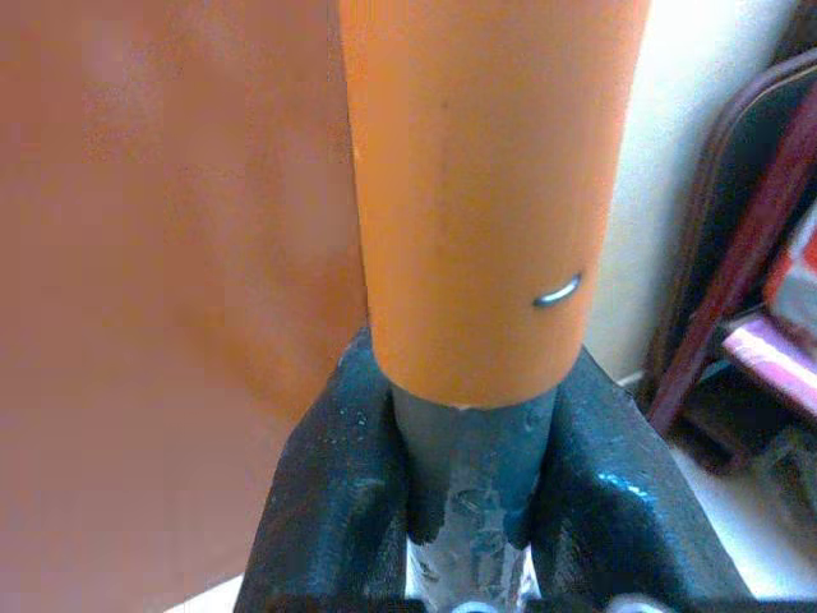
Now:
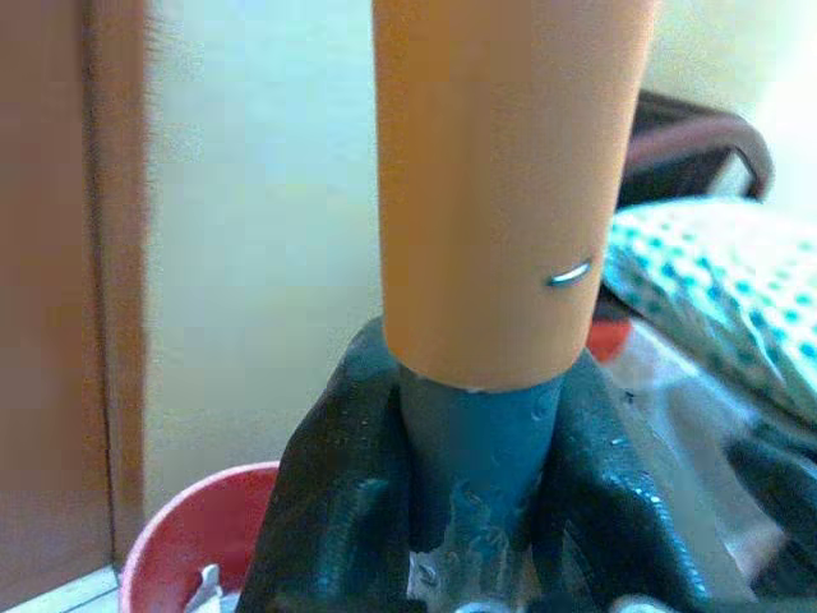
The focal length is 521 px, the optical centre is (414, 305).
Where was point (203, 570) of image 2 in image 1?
hidden
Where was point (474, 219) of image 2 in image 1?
moved
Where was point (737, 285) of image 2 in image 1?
out of view
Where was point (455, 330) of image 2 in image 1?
moved
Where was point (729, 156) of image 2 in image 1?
out of view
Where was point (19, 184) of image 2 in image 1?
[334, 175]
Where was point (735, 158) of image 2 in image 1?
out of view
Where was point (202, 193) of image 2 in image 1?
hidden
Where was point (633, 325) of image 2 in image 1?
out of view
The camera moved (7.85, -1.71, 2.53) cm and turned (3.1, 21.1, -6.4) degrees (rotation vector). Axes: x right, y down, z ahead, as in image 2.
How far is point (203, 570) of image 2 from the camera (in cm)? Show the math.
Match in image 1: hidden, so can't triangulate
Depth ≈ 63.1 cm
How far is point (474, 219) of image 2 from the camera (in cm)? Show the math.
Match in image 1: it moved, so can't triangulate
Depth ≈ 5.4 cm
